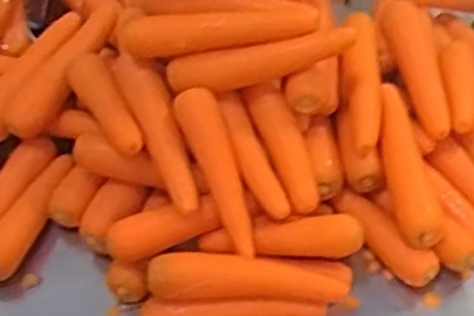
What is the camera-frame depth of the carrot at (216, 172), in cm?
69.3
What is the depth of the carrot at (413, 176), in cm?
73.8
